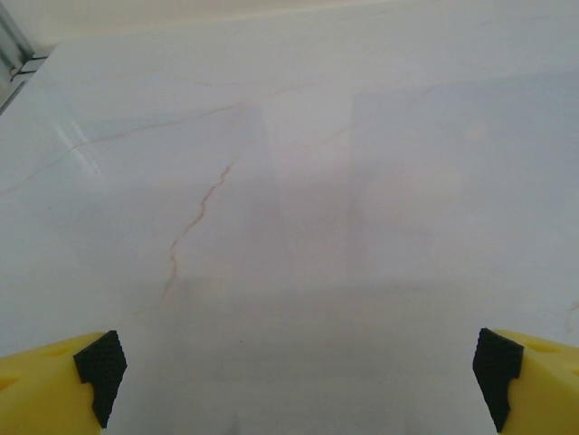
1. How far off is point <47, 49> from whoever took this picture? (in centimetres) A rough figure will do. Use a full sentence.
Point <47, 49> sits 41cm from the camera.
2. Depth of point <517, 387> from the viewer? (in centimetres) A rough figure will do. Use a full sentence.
From the viewpoint of this photo, point <517, 387> is 8cm away.
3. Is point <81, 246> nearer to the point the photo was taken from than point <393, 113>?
Yes
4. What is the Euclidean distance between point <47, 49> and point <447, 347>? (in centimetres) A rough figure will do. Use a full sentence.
The vector from point <47, 49> to point <447, 347> has a length of 50cm.
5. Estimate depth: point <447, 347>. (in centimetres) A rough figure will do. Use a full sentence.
The camera is separated from point <447, 347> by 15cm.
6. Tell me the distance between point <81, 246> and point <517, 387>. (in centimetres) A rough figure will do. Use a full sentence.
The Euclidean distance from point <81, 246> to point <517, 387> measures 21cm.
